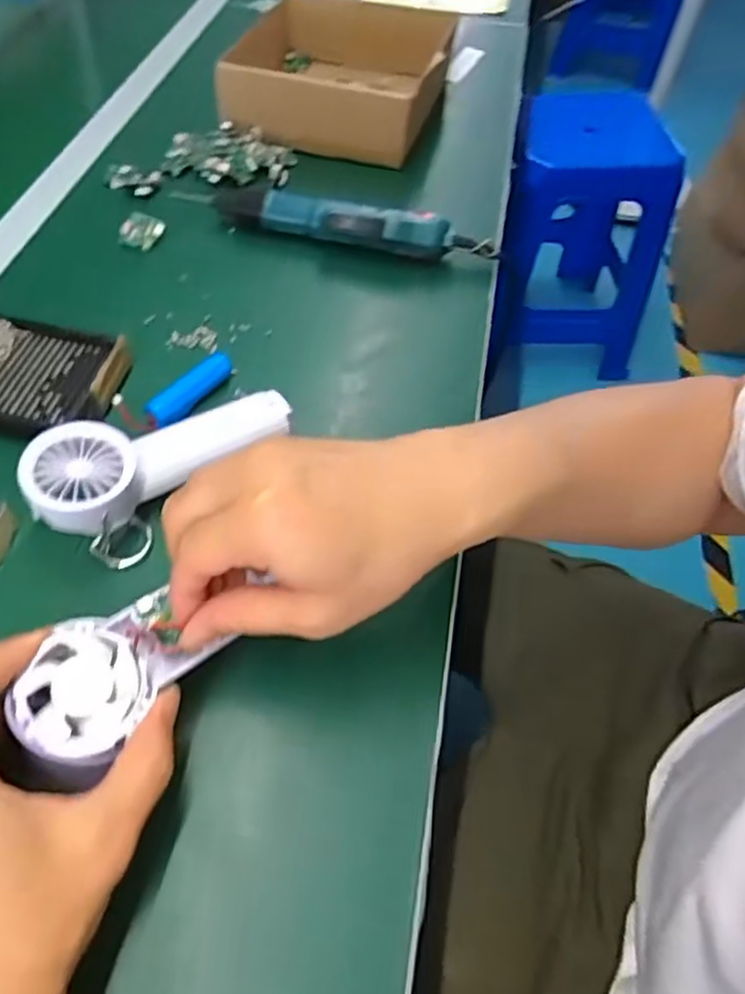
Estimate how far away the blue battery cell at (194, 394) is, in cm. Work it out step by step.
Edges: (150, 422), (231, 361)
Actual span across the line of sight: about 6.9 cm
Apparent span = sqrt((231 - 150)^2 + (422 - 361)^2) = 101 px
Focal length: about 690 px
Depth = focal length * actual span / apparent span = 690 * 6.9 / 101 = 47.1 cm
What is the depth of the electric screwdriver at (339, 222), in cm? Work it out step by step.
Edges: (182, 197), (498, 252)
Actual span across the line of sight: about 26.6 cm
Apparent span = sqrt((498 - 182)^2 + (252 - 197)^2) = 321 px
Depth = focal length * actual span / apparent span = 690 * 26.6 / 321 = 57.2 cm
